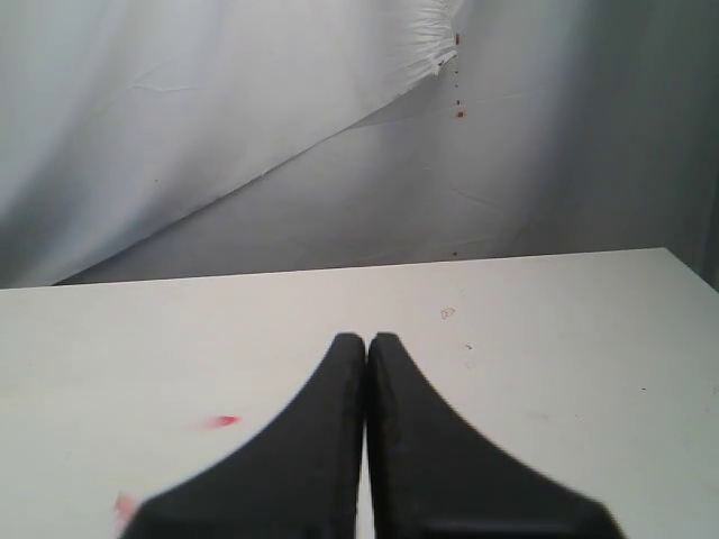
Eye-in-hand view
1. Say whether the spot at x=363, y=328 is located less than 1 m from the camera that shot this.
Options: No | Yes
Yes
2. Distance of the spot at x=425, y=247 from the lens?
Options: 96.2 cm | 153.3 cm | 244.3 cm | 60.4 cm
96.2 cm
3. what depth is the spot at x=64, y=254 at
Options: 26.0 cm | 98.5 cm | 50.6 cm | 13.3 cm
98.5 cm
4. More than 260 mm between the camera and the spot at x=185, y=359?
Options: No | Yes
Yes
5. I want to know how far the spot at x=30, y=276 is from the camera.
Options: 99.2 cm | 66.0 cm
99.2 cm
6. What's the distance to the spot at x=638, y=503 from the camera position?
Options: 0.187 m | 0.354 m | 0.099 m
0.354 m
